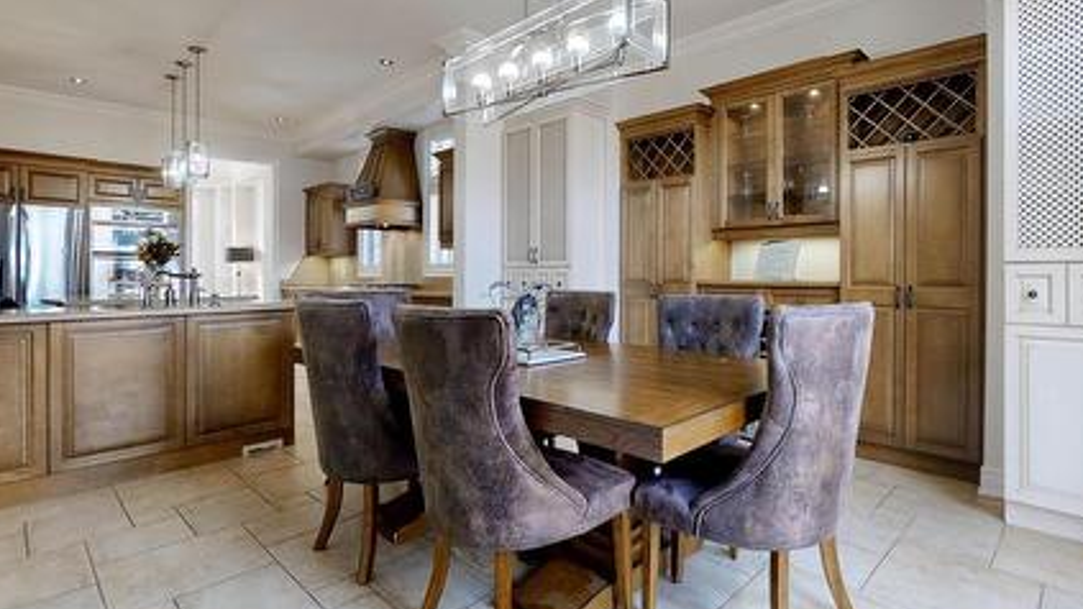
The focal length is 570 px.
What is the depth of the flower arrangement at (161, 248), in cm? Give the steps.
Edge pixels: (144, 235), (177, 258)
Real span ≈ 26.7 cm
Span in pixels = sqrt((177 - 144)^2 + (258 - 235)^2) = 40 px
Depth = focal length * real span / span in pixels = 570 * 26.7 / 40 = 380.5 cm
